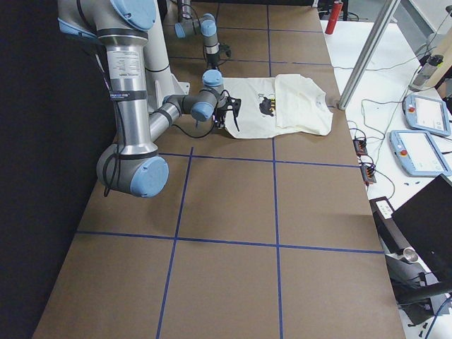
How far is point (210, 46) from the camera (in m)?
1.381
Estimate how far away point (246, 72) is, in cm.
162.9
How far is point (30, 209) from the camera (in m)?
0.840
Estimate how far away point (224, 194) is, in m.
1.133
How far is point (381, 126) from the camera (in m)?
1.509
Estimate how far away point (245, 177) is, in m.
1.184
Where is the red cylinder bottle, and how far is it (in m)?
(337, 10), 1.951 m
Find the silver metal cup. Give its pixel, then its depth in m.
(409, 253), 1.068 m
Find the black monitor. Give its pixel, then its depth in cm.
(425, 219), 86.9 cm
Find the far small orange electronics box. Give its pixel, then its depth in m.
(359, 145), 1.382 m
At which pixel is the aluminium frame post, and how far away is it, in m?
(386, 12), 1.021 m
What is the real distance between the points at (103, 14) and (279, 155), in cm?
91.0
